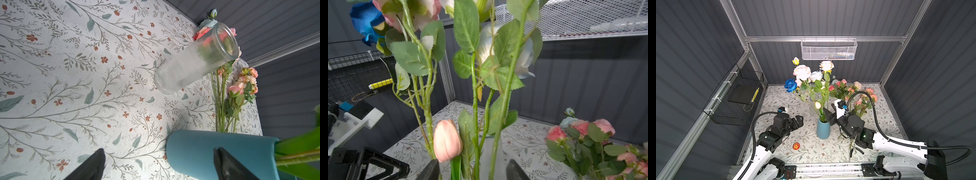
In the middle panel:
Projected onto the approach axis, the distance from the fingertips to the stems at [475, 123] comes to 49 millimetres.
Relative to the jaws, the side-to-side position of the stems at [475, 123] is 4 millimetres right.
